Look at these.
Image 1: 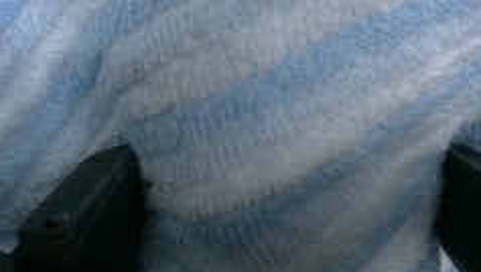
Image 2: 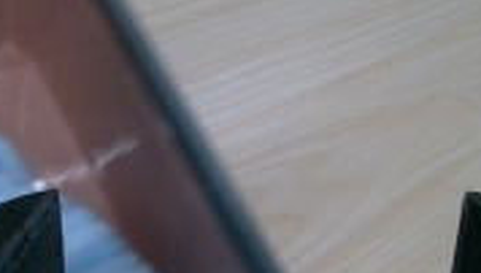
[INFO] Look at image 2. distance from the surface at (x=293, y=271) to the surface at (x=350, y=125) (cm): 8
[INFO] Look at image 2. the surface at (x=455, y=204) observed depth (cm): 29
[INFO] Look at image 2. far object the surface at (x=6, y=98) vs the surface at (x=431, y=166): surface at (x=431, y=166)
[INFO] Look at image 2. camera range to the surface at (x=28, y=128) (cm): 24
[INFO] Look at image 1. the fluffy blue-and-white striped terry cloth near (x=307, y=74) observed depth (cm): 8
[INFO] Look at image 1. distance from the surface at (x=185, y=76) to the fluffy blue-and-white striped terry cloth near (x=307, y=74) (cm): 2
